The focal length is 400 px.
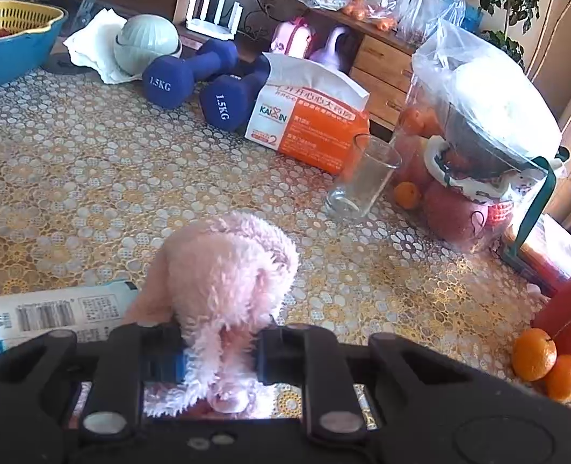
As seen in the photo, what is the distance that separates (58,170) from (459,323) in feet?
1.33

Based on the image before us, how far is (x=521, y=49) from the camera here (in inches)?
52.63

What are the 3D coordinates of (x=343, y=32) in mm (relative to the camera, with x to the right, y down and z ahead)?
(260, -805, 1485)

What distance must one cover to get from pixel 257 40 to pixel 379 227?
164.2 cm

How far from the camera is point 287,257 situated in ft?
0.40

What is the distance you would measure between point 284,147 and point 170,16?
1545mm

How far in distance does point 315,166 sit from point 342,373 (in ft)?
1.33

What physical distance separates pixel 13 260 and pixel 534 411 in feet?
0.98

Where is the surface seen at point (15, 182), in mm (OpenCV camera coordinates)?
(-231, -41, 288)

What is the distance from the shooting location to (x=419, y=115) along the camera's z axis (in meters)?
0.46

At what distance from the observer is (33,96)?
1.261 ft

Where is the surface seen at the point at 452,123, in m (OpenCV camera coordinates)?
(0.175, -0.108, 0.377)

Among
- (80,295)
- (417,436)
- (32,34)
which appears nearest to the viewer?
(417,436)

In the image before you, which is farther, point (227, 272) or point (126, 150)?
point (126, 150)

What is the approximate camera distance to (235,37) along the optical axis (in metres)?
1.74

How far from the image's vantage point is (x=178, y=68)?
0.42 m

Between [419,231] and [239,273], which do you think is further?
[419,231]

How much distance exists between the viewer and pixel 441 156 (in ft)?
1.43

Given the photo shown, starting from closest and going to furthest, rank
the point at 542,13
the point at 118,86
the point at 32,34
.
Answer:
the point at 32,34 → the point at 118,86 → the point at 542,13

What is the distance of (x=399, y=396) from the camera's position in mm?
70

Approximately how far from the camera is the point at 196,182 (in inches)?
14.76

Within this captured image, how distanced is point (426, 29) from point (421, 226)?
1338 mm

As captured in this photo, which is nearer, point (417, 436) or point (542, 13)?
point (417, 436)
